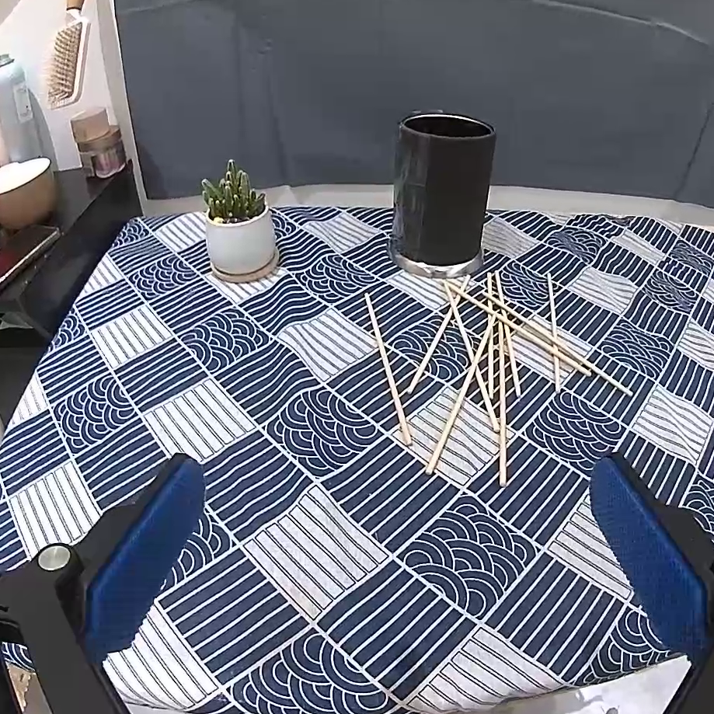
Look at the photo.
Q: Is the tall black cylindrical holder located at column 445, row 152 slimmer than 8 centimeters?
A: no
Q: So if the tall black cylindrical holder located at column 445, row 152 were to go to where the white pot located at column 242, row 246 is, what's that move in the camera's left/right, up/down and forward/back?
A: 21.4 centimeters to the left; 8.9 centimeters down; 3.3 centimeters forward
